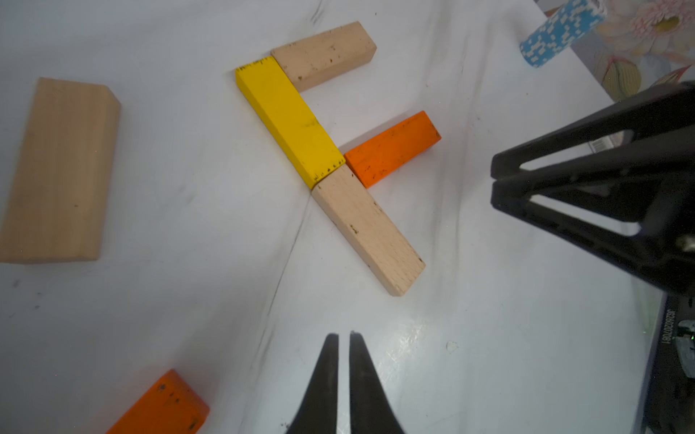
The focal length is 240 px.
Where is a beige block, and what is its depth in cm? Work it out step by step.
Position in the image: (341, 195)
Opposite edges: (327, 176), (412, 284)
Size in pixels = sqrt((412 - 327)^2 + (284 - 176)^2) = 137 px
True size: about 8.8 cm
Depth = focal length * true size / size in pixels = 240 * 8.8 / 137 = 15.4 cm
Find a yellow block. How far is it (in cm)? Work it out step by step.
Position in the image: (264, 83)
Opposite edges: (250, 64), (327, 174)
Size in pixels = sqrt((327 - 250)^2 + (174 - 64)^2) = 134 px
True size: about 8.7 cm
Depth = focal length * true size / size in pixels = 240 * 8.7 / 134 = 15.6 cm
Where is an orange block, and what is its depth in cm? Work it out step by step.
Position in the image: (387, 151)
Opposite edges: (382, 132), (403, 164)
Size in pixels = sqrt((403 - 382)^2 + (164 - 132)^2) = 38 px
True size: about 2.8 cm
Depth = focal length * true size / size in pixels = 240 * 2.8 / 38 = 17.7 cm
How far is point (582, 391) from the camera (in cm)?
20.5
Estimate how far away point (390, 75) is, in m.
0.23
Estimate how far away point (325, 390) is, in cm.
6.7
